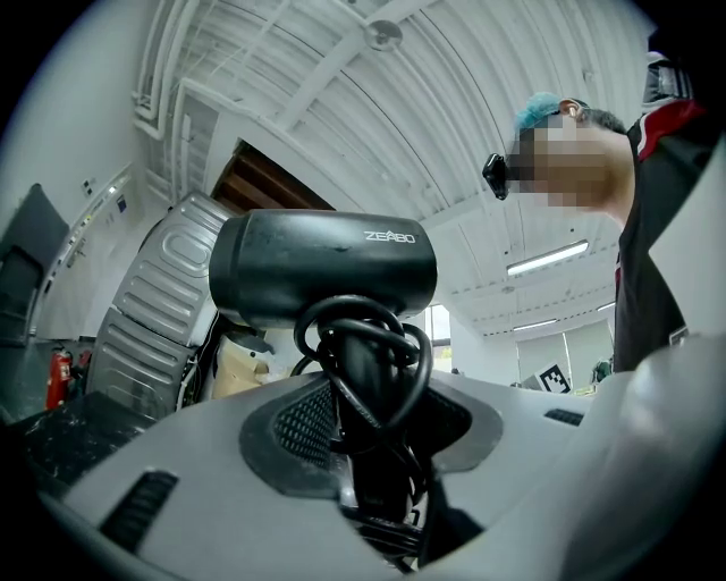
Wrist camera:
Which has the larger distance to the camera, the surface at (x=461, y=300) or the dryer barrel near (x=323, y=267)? I think the surface at (x=461, y=300).
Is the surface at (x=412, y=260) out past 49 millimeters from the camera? yes
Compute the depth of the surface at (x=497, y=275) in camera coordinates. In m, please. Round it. It's 2.52 meters away.
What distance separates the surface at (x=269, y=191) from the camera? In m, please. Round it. I'd estimate 1.52 meters.
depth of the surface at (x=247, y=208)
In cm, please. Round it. It's about 153 centimeters away.
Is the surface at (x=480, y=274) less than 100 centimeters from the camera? no
